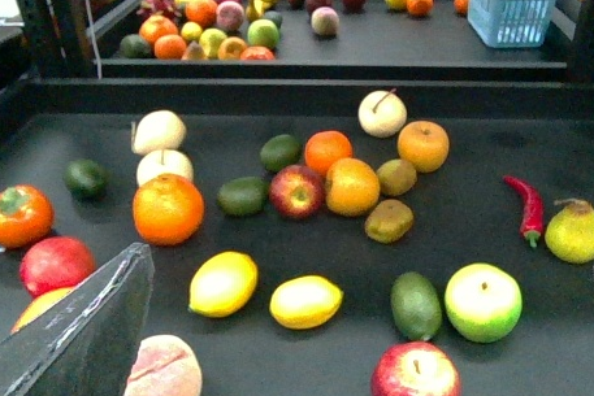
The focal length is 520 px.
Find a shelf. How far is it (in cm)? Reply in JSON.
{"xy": [524, 390], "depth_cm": 53.1}
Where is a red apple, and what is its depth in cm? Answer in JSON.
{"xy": [415, 387], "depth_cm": 46.8}
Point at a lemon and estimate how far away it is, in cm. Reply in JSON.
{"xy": [306, 300], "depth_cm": 58.5}
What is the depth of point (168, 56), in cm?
128.7
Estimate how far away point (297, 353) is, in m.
0.571
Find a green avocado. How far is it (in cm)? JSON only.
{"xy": [417, 305], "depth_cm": 57.5}
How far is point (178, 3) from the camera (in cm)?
170.3
